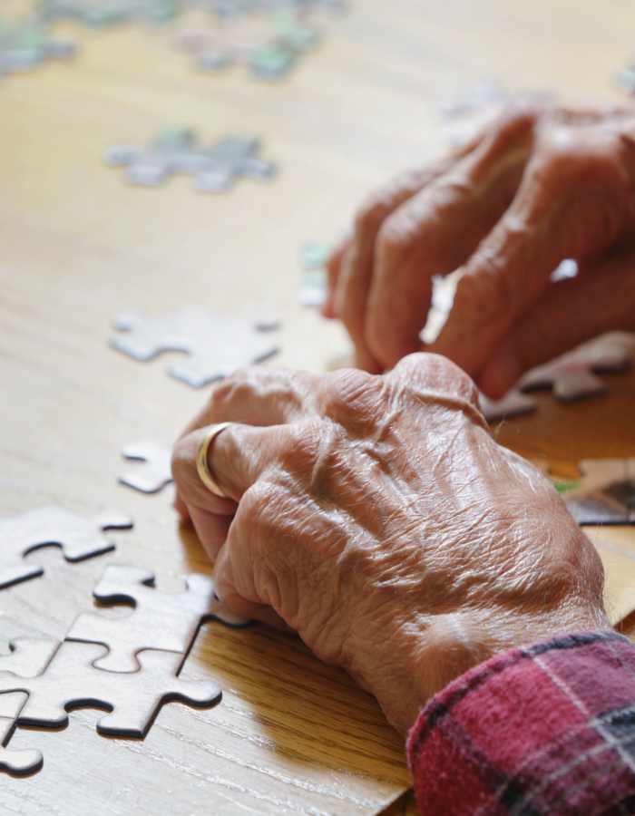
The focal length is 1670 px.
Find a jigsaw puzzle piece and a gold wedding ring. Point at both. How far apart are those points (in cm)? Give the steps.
Jigsaw puzzle piece: pixel (146, 616), depth ≈ 41.6 cm
Gold wedding ring: pixel (204, 461), depth ≈ 42.4 cm
Offset in the image plane ≈ 4.1 cm
Depth offset = 42.4 - 41.6 = 0.8 cm
Distance = √(offset in the image plane² + depth offset²) = √(4.1² + 0.8²) = 4.2 cm
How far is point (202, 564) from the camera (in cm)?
43.8
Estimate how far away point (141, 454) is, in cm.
48.1
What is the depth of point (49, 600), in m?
0.421
